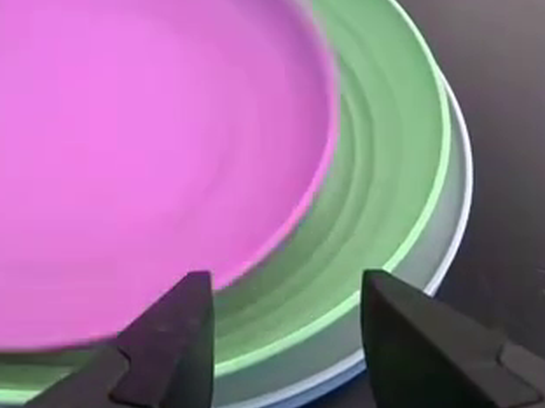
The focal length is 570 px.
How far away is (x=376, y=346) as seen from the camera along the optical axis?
0.316 ft

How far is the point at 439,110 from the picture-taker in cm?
21.1

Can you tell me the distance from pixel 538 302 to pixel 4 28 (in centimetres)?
23.0

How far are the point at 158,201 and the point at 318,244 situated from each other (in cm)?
5.6

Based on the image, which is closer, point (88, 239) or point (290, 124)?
point (88, 239)

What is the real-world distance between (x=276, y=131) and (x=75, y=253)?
0.270ft

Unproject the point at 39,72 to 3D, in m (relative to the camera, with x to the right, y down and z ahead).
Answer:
(-0.088, -0.049, 0.206)

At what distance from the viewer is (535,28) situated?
0.37 meters

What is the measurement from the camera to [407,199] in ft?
0.63

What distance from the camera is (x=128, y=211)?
18.8cm

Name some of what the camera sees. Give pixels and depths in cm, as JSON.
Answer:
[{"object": "green plate", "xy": [369, 91], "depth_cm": 22.5}]

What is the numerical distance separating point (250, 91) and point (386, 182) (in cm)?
6.2

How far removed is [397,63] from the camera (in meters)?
0.23

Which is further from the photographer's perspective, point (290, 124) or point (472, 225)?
point (472, 225)

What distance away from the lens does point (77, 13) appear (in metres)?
0.22

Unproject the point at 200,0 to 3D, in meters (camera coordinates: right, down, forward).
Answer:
(-0.030, -0.082, 0.227)

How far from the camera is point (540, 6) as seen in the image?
1.289 feet
